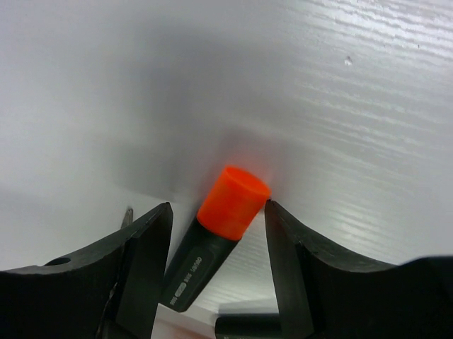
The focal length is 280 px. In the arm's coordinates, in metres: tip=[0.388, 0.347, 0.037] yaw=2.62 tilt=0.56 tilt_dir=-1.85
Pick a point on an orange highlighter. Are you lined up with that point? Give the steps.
Orange highlighter: pixel (238, 195)
Where the gripper would land: (218, 207)
Error right in the picture ~ 0.012 m
Error up in the picture ~ 0.013 m
Picture right, in the arm's axes = (cos(yaw), sin(yaw)) = (cos(2.62), sin(2.62)) = (-0.867, 0.498)
Picture up, in the arm's axes = (-sin(yaw), cos(yaw)) = (-0.498, -0.867)
Move = error right * picture right + error up * picture up = 0.012 * (-0.867, 0.498) + 0.013 * (-0.498, -0.867) = (-0.017, -0.005) m
New position = tip + move = (0.388, 0.347) + (-0.017, -0.005) = (0.371, 0.342) m
Distance to move = sqrt((-0.017)**2 + (-0.005)**2) = 0.018 m
Lined up (within 0.02 m)? 0.018 < 0.02, so yes
